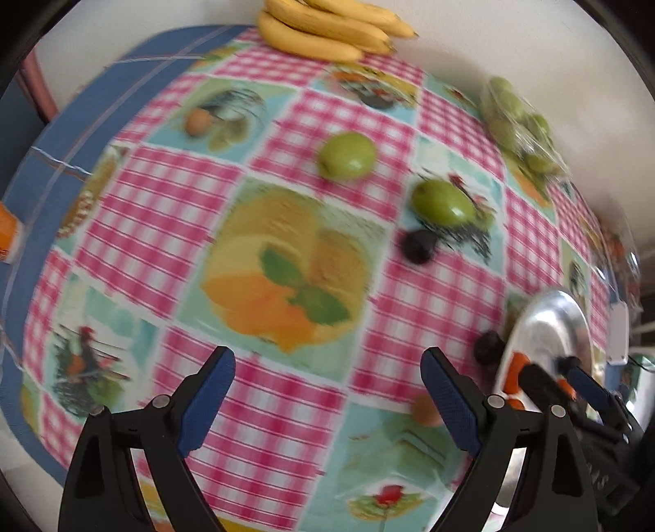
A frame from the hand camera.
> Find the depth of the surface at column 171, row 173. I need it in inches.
6.4 inches
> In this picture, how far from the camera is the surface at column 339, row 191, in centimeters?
18.2 centimeters
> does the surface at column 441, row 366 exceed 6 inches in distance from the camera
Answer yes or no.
no
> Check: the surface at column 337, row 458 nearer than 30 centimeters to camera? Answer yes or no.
yes
